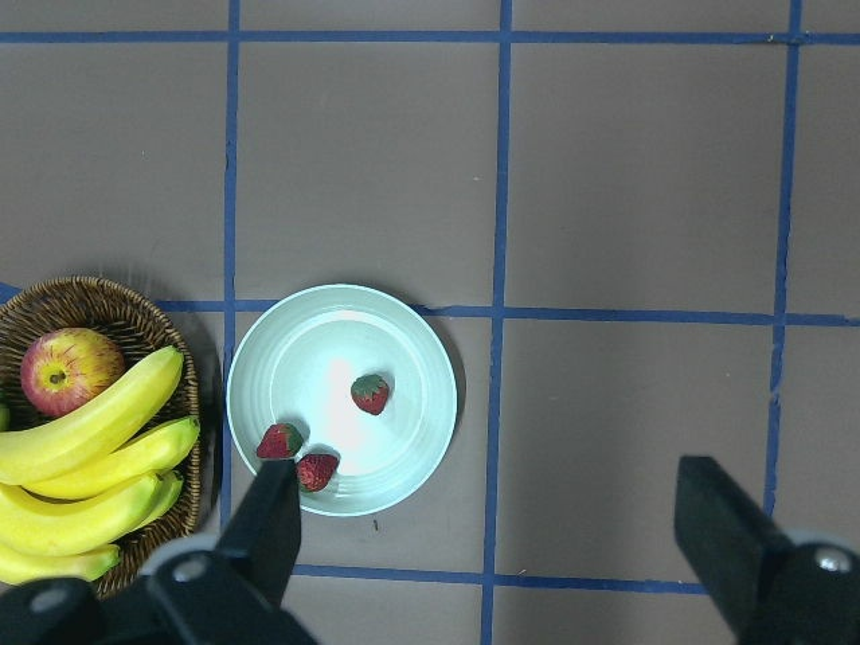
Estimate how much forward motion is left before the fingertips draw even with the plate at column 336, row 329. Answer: In the gripper's forward direction, the gap from the tips to the plate at column 336, row 329 measures 38.0 cm.
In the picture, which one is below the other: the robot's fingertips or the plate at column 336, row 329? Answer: In the picture, the robot's fingertips are below the plate at column 336, row 329.
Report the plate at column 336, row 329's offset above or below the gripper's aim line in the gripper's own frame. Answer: The gripper's vertical error to the plate at column 336, row 329, expressed in its own frame, is 4.9 cm down.
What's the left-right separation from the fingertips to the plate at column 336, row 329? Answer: The arm's lateral step to align the jaws with the plate at column 336, row 329 is 11.0 cm to the left.
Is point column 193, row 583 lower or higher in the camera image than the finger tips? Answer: Point column 193, row 583 is lower in the camera image.
